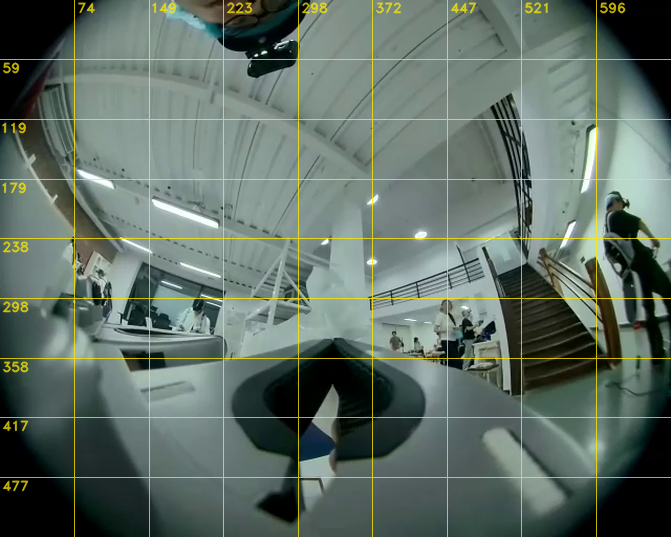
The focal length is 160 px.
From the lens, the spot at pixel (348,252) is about one hundred fifty-one centimetres away.
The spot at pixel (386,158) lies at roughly one hundred forty-five centimetres from the camera.
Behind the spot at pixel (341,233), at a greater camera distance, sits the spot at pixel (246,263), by two hundred thirty-eight centimetres.
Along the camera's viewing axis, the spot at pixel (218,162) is one hundred fifty-eight centimetres out.
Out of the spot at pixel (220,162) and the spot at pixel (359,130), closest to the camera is the spot at pixel (359,130).
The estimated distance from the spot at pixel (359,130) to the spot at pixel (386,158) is forty-one centimetres.
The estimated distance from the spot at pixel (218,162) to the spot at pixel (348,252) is two hundred six centimetres.
